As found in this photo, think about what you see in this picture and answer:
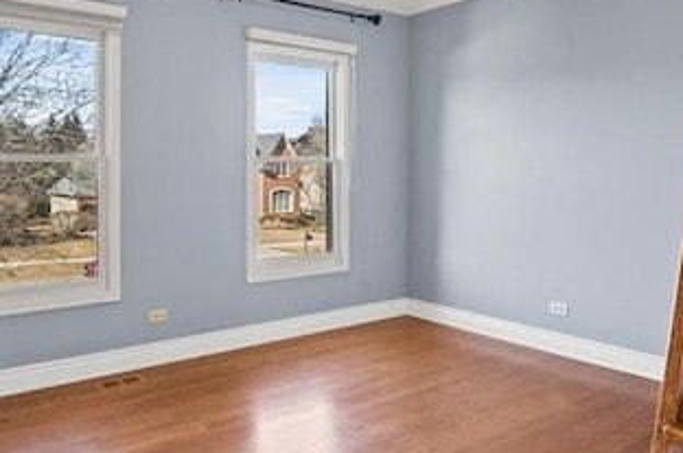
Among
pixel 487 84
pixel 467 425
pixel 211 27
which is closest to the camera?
pixel 467 425

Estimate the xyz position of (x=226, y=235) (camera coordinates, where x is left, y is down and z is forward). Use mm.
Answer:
(799, 51, 4256)

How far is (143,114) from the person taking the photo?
3772mm

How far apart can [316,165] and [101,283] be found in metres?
1.91

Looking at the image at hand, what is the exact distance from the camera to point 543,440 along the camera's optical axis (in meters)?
3.10

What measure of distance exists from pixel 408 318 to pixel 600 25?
2646mm

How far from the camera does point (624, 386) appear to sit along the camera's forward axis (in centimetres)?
390

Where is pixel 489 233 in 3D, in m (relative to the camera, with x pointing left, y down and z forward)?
(-1.08, 0.03, 4.83)

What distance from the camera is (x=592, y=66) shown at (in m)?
4.17

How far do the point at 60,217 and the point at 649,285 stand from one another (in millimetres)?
3547

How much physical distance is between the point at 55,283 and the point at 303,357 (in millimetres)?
1627

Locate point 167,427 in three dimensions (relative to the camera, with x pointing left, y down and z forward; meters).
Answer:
(0.85, 0.96, 3.04)

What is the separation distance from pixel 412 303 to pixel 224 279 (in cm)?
185

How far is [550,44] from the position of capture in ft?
14.3

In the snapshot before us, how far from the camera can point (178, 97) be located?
12.9 ft

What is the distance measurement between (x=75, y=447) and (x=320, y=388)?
1353mm

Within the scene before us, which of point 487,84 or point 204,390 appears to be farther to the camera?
point 487,84

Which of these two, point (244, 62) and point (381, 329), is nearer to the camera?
point (244, 62)

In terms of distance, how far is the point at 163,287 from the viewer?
13.0ft

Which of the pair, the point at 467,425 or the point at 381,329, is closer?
the point at 467,425

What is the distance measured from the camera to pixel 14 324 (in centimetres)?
338

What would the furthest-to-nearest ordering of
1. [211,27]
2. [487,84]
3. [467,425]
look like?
[487,84] → [211,27] → [467,425]

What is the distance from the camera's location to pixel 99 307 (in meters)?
3.70
